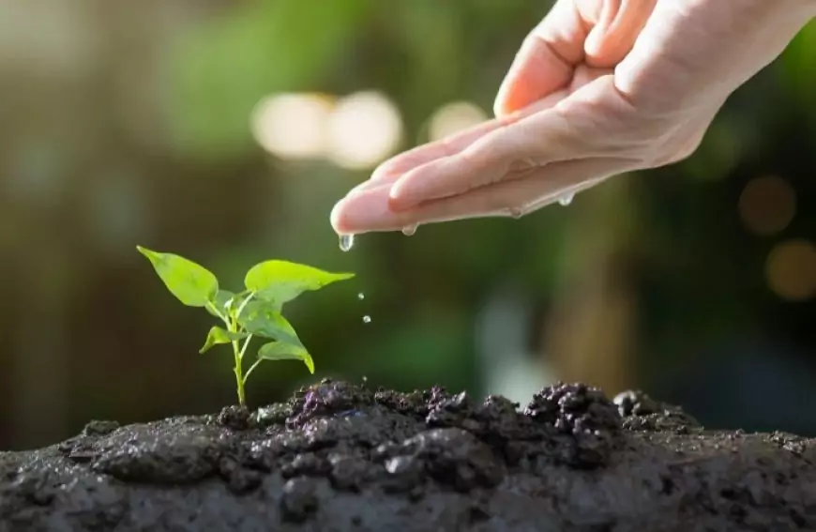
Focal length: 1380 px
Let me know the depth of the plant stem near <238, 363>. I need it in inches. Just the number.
16.0
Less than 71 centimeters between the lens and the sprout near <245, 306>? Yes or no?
yes
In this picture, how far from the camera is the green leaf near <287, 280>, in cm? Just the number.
39.7
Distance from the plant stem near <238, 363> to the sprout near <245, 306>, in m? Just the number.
0.021
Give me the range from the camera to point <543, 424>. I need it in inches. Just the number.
14.5
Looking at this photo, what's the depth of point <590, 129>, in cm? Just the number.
40.7
